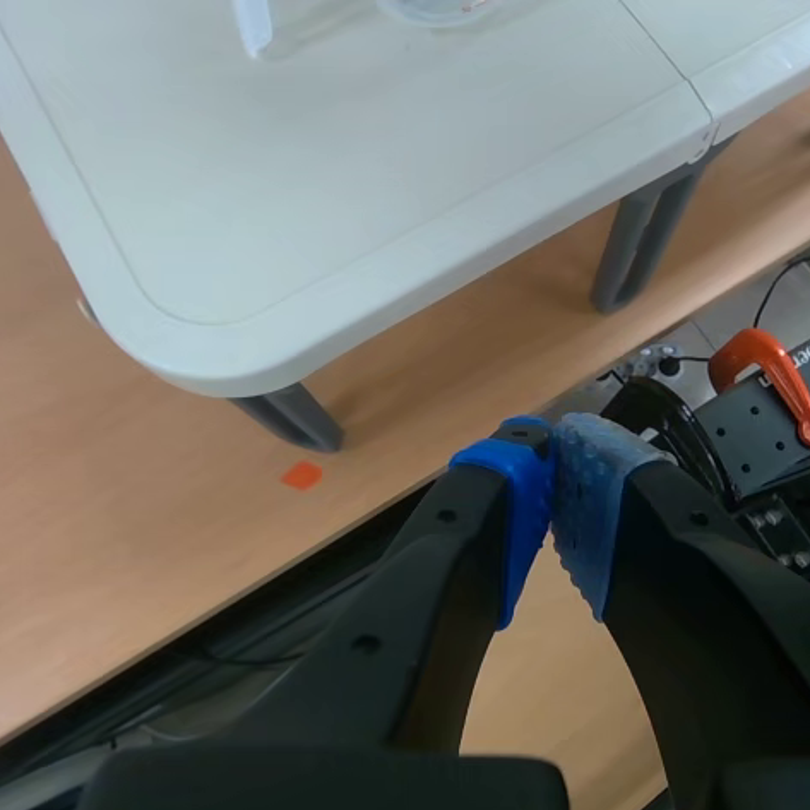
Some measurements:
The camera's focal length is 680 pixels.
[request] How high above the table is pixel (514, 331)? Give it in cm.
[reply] 0.0cm
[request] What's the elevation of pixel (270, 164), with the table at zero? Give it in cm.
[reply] 22.3cm
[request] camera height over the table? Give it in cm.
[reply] 48.0cm
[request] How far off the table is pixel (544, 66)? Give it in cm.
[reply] 22.3cm
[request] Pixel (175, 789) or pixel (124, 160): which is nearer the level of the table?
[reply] pixel (124, 160)
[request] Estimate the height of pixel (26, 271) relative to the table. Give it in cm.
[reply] 0.0cm
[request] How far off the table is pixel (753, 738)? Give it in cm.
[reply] 40.1cm
